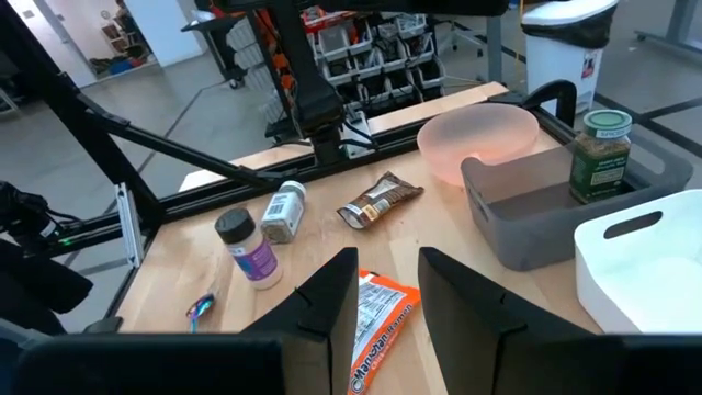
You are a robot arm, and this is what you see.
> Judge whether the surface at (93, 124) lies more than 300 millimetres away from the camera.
yep
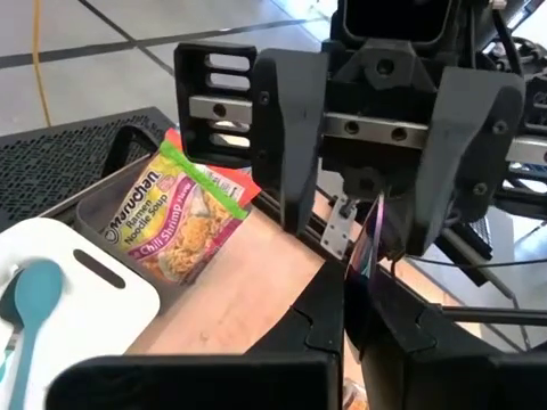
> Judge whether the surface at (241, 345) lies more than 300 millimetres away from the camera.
yep
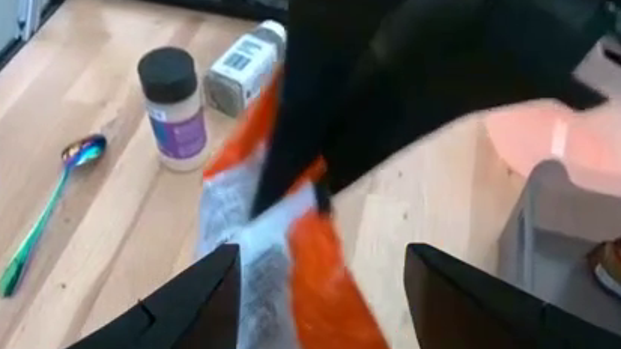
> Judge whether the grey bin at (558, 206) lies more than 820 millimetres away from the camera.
nope
